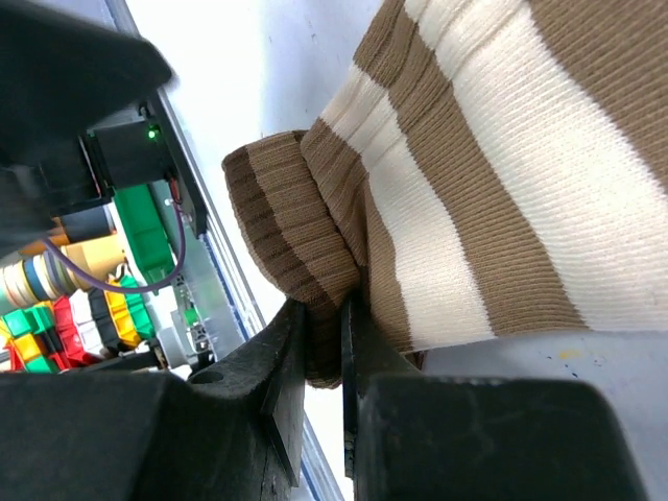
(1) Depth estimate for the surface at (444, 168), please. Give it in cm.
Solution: About 8.8 cm.
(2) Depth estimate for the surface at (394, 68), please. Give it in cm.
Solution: About 9.1 cm.
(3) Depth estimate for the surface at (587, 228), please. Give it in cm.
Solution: About 6.6 cm.
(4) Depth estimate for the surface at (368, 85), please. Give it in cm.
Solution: About 9.8 cm.
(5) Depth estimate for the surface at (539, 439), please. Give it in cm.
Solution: About 3.0 cm.
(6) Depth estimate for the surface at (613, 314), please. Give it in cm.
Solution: About 6.8 cm.
